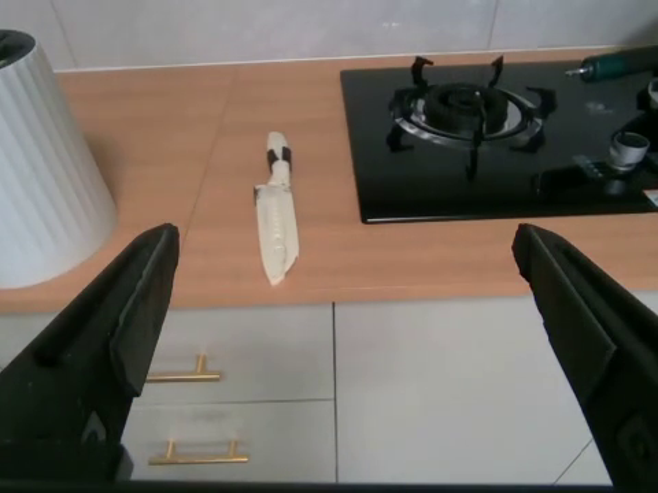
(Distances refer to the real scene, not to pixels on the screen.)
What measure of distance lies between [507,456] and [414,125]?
2.076 feet

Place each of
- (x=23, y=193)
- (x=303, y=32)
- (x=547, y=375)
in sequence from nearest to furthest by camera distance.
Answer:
(x=23, y=193)
(x=547, y=375)
(x=303, y=32)

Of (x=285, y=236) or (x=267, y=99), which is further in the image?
(x=267, y=99)

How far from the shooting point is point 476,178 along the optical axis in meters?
0.546

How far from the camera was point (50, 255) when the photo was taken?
418 mm

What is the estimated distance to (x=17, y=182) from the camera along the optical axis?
0.369m

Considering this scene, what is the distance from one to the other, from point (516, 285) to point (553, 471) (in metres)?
0.663

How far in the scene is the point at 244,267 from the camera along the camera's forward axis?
44.5 cm

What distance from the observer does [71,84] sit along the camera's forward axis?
2.610 ft

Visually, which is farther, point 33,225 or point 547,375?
point 547,375

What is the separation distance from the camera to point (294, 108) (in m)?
0.700

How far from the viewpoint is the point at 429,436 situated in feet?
2.405

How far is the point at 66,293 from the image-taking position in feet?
1.380

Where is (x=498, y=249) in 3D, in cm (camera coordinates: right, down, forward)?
(17.4, 0.4, 46.3)

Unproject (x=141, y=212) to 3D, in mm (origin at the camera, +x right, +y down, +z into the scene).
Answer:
(-218, -39, 513)

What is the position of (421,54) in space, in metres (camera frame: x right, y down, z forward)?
(0.178, -0.372, 0.861)

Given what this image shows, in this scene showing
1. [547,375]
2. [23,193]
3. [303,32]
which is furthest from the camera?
[303,32]

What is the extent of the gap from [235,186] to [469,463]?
68.6 centimetres

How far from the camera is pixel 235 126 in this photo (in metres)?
0.661

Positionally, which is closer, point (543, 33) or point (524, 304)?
point (524, 304)

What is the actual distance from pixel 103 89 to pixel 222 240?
0.509 meters

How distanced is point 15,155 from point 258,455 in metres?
0.604

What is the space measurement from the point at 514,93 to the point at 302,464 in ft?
2.368
